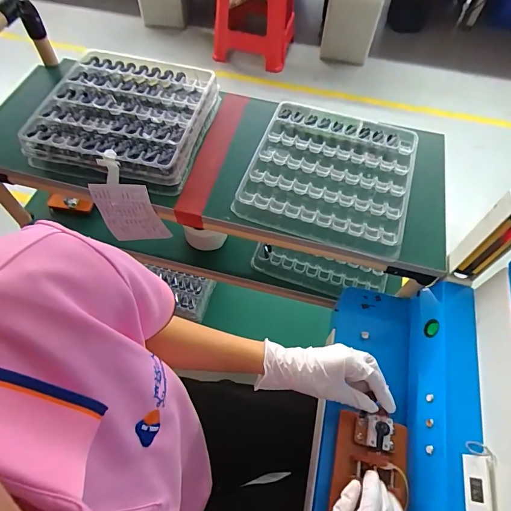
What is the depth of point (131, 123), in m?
0.601
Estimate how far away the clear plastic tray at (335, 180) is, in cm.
59.4
